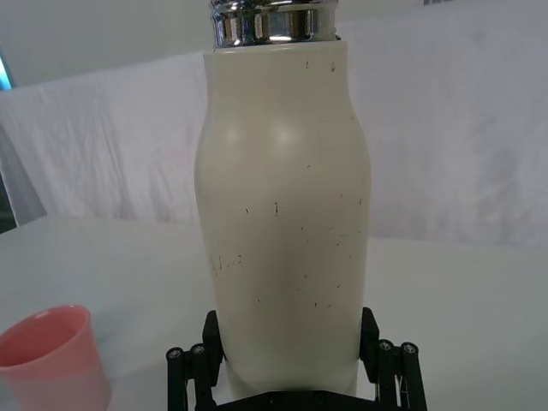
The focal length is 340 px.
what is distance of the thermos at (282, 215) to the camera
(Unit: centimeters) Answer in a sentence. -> Along the camera's viewing axis, the thermos at (282, 215) is 10.6 centimeters out.
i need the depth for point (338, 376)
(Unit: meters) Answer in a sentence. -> In camera coordinates, point (338, 376) has a depth of 0.144 meters.
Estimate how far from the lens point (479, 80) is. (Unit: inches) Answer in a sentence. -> From the viewpoint of this photo, point (479, 80) is 17.4 inches away.
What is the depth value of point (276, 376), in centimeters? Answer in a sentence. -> The depth of point (276, 376) is 13.9 centimeters.
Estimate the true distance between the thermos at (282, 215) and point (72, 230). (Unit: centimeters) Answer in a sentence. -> Taking depth into account, the thermos at (282, 215) and point (72, 230) are 76.9 centimeters apart.
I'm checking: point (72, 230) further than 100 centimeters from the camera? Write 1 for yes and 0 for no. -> 0
